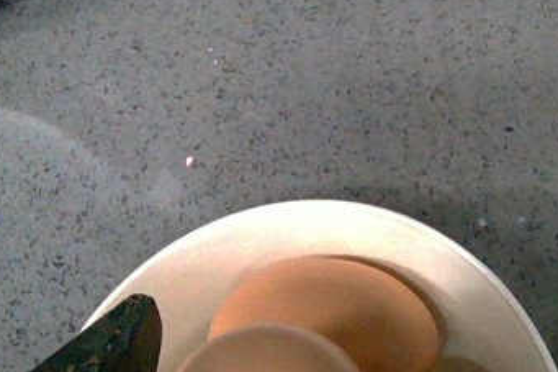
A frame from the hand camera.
From fingertips to the egg at (347, 300), what's the distance?
a: 8.4 cm b: 5.6 cm
b
Check the distance from my fingertips to the bowl at (496, 359).
a: 5.6 cm b: 9.8 cm c: 17.2 cm
a
